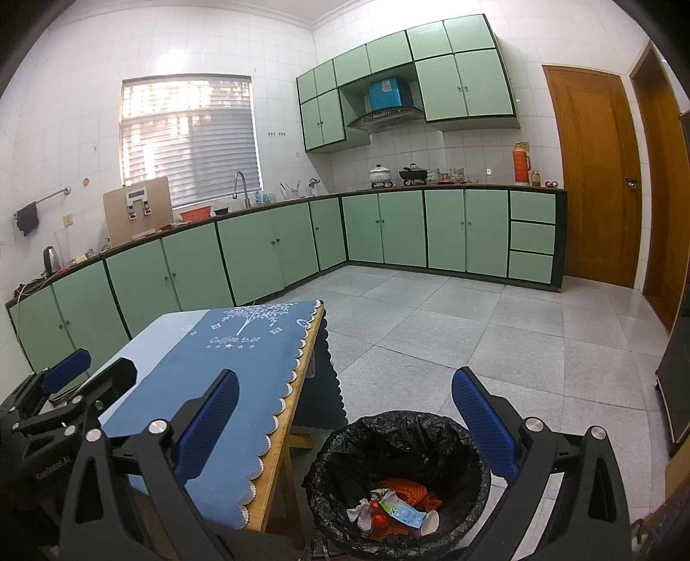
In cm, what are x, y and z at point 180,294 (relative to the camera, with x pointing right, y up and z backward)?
(-116.1, -0.8, -160.9)

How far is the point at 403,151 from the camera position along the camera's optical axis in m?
2.54

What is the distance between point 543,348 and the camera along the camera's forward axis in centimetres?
106.8

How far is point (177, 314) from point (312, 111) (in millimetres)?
2879

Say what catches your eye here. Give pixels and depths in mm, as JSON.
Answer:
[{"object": "black bag", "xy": [400, 435], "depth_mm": 495}, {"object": "wooden folding table", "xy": [290, 400], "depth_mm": 371}]

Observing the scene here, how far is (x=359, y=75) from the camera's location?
2010 mm

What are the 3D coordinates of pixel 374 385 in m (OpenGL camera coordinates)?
(0.127, -0.392, -1.090)

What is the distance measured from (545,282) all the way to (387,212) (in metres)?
1.54

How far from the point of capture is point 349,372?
1.20 m

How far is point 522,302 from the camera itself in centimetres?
153.9

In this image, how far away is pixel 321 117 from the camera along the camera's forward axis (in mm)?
2526

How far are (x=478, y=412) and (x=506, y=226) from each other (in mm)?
2077

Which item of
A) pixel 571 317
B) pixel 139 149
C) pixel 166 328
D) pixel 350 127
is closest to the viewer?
pixel 166 328

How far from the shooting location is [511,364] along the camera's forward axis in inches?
40.67

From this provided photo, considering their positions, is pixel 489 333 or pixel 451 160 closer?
pixel 489 333

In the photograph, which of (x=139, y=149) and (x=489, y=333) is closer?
(x=489, y=333)

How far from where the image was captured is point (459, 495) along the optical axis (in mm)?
409

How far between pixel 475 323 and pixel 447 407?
70.1 centimetres
